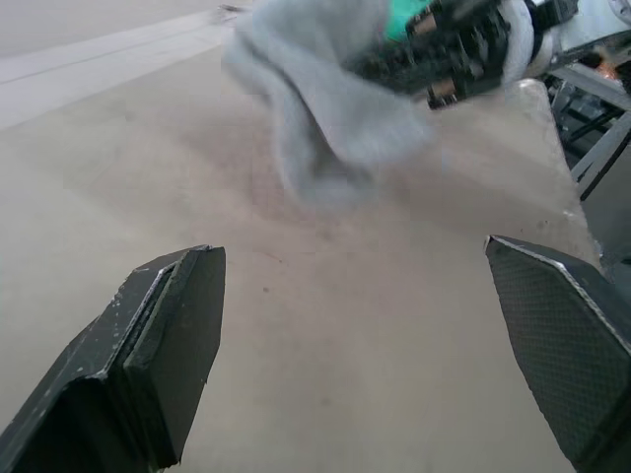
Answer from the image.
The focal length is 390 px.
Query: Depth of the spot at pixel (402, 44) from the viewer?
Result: ~217 mm.
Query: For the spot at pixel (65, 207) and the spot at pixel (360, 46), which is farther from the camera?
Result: The spot at pixel (360, 46).
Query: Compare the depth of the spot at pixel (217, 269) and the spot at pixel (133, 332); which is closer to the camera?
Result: The spot at pixel (133, 332).
